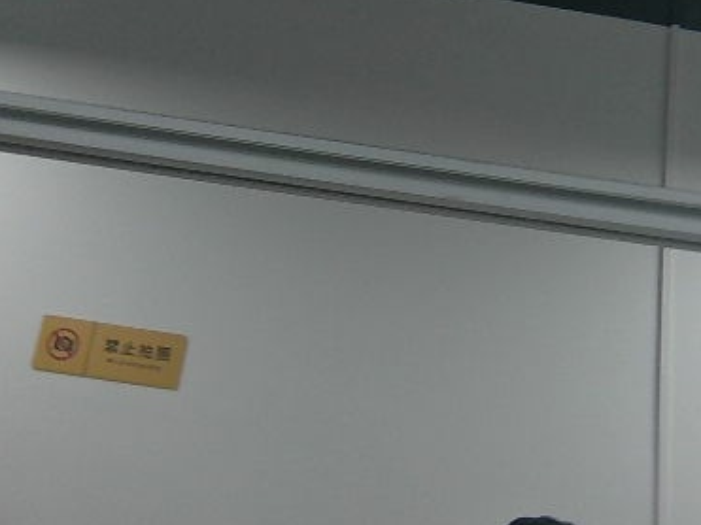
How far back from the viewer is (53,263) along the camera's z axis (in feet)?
7.668

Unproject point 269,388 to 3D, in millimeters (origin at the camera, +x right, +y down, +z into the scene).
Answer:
(-211, 328, 2324)

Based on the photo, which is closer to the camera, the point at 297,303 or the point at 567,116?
the point at 297,303

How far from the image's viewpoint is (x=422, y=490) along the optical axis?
231.6 centimetres

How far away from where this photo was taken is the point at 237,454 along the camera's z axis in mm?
2287

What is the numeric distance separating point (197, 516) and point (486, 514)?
29.27 inches

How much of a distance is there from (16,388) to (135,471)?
0.364 metres

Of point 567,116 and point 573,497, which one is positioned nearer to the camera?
point 573,497

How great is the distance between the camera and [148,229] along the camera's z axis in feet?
7.799

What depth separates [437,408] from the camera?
7.714 ft

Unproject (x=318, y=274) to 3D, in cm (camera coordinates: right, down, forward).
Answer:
(-8.6, 3.3, 239.3)

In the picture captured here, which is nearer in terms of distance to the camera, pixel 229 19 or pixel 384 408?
pixel 384 408

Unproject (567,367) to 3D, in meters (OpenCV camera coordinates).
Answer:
(0.599, 0.290, 2.402)

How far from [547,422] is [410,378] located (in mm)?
390

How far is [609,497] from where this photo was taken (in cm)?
234.4

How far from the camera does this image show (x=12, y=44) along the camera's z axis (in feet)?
8.017

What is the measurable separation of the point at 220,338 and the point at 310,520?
20.51 inches

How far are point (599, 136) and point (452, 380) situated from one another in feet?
2.841

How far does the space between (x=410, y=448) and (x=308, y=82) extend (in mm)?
1061

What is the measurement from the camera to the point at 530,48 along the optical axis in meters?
2.601

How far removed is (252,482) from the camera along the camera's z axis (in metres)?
2.278
